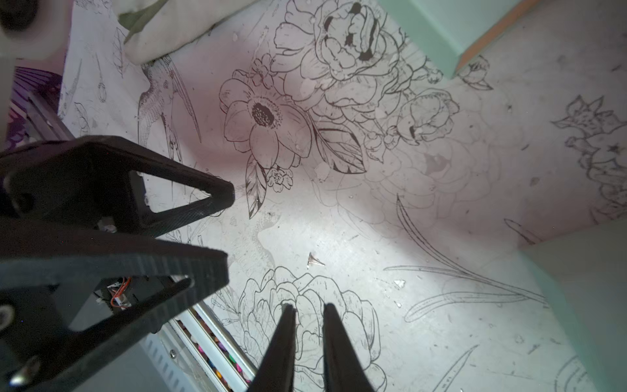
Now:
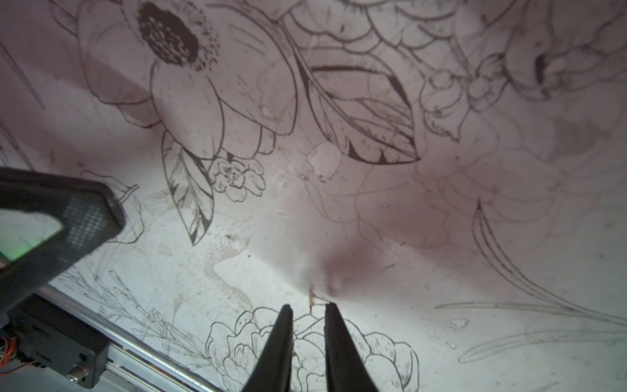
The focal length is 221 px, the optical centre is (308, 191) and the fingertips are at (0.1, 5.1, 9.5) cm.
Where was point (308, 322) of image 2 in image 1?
[307, 280]
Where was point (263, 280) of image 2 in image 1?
[283, 245]
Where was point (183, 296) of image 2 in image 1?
[235, 256]
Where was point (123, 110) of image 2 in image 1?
[235, 144]
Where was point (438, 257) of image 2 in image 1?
[381, 231]
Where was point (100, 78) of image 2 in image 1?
[230, 130]
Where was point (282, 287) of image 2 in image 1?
[294, 250]
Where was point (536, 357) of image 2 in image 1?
[455, 317]
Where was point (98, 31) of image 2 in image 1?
[235, 112]
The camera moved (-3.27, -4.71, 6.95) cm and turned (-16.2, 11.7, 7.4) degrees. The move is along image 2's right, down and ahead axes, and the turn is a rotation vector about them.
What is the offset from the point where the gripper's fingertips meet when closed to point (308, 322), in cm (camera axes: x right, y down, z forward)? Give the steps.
Match in image 1: (307, 280)
Lens distortion: small
Corrected for the turn = (307, 280) rotated by (16.2, -11.7, -7.4) degrees = (270, 216)
Parallax in y = 216 − 322 = -106 px
Pixels from centre = 216 − 191 = 25 px
Depth = (focal length × move down − pixels from centre × move ahead) ÷ parallax = (221 × (-4.71) − 25 × 6.95) ÷ (-106) = (-1040.91 − 173.75) ÷ (-106) = -1214.66 ÷ (-106) = 11.5 cm
Right of the camera ≈ 0.0 cm
Down from the camera ≈ 6.4 cm
Offset = (right, down, depth) − fingertips = (0.0, 6.4, 11.5) − (0.1, 5.1, 9.5) = (-0.1, 1.3, 2.0) cm
Would the fingertips close on that exact spot? no
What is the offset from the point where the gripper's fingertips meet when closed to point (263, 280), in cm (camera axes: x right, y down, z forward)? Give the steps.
Match in image 1: (283, 245)
Lens distortion: small
Corrected for the turn = (283, 245) rotated by (16.2, -11.7, -7.4) degrees = (240, 188)
Parallax in y = 188 − 280 = -92 px
Pixels from centre = 188 − 191 = -3 px
Depth = (focal length × move down − pixels from centre × move ahead) ÷ parallax = (221 × (-4.71) − (-3) × 6.95) ÷ (-92) = (-1040.91 − (-20.85)) ÷ (-92) = -1020.06 ÷ (-92) = 11.1 cm
Right of the camera ≈ -2.3 cm
Down from the camera ≈ 4.2 cm
Offset = (right, down, depth) − fingertips = (-2.3, 4.2, 11.1) − (0.1, 5.1, 9.5) = (-2.4, -0.9, 1.6) cm
Would the fingertips close on that exact spot? no
